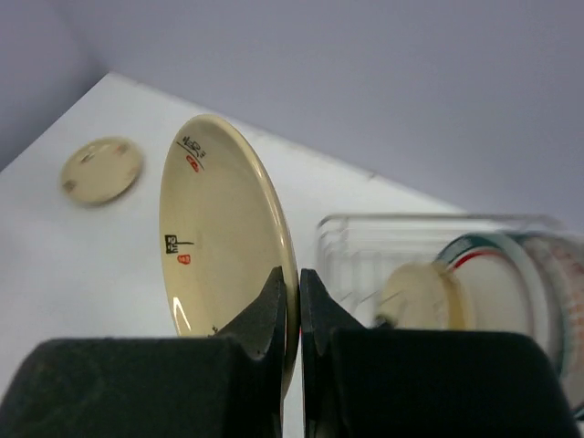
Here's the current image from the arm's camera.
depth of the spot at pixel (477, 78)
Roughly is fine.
0.41 m

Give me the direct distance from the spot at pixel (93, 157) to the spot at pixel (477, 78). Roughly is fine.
0.65 m

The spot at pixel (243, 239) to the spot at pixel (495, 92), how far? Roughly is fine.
0.38 m

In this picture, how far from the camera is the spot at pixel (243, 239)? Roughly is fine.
0.19 m

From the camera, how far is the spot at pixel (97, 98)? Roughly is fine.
0.77 m

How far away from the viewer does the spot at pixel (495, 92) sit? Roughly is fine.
0.41 m

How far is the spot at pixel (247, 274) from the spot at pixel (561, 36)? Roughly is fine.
0.37 m

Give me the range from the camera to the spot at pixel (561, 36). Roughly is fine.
0.34 m

